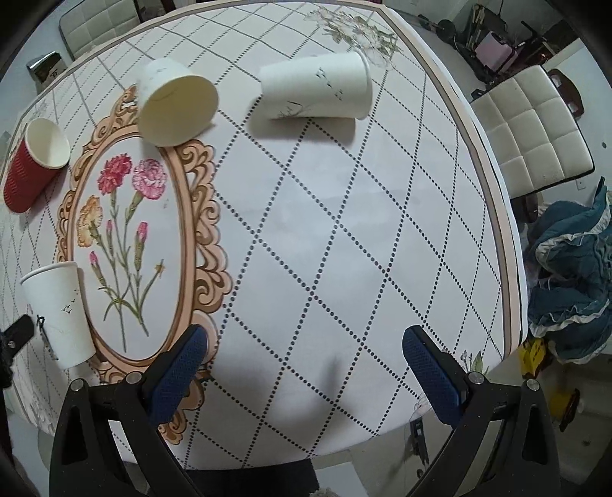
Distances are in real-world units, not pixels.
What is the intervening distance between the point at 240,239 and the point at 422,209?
0.174 meters

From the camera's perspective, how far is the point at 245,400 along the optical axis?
0.573 ft

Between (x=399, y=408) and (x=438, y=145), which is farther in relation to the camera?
(x=438, y=145)

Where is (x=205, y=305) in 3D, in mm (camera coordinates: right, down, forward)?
(-80, 37, 177)

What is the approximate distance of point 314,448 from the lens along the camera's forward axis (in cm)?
17.7

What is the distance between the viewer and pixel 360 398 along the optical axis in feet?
0.614

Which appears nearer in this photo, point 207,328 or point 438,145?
point 207,328

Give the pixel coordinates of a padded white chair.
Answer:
(531, 133)

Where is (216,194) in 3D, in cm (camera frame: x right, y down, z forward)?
(-7.4, -5.5, 18.4)

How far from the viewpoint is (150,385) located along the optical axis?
6.1 centimetres

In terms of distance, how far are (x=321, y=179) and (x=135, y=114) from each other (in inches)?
9.00

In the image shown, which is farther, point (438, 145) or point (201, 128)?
point (438, 145)

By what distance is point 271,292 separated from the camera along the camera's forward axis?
185 mm

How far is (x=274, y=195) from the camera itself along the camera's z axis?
7.53 inches

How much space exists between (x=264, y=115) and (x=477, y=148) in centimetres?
27.9

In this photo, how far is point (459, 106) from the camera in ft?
0.775

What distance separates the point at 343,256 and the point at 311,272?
1.17 inches

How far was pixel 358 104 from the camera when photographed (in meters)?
0.162
